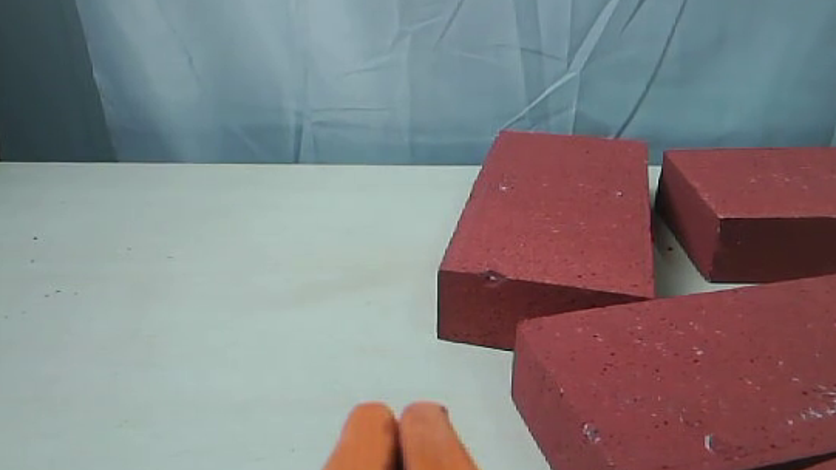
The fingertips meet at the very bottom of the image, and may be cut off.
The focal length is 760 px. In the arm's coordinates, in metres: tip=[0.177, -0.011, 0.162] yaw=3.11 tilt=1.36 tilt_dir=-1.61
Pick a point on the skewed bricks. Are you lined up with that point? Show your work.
Skewed bricks: pixel (552, 234)
Going straight down, the gripper lands: below the picture
Error right in the picture ≈ 0.109 m
Error up in the picture ≈ 0.326 m
Picture right, in the arm's axes = (cos(yaw), sin(yaw)) = (cos(3.11), sin(3.11)) = (-1.000, 0.032)
Picture up, in the arm's axes = (-sin(yaw), cos(yaw)) = (-0.032, -1.000)
Move = error right × picture right + error up × picture up = 0.109 × (-1.000, 0.032) + 0.326 × (-0.032, -1.000) = (-0.119, -0.323) m
Target = tip + move = (0.177, -0.011) + (-0.119, -0.323) = (0.058, -0.334) m
Length of the move = √((-0.119)² + (-0.323)²) = 0.344 m
Lined up (within 0.02 m)? 0.344 ≥ 0.02, so no
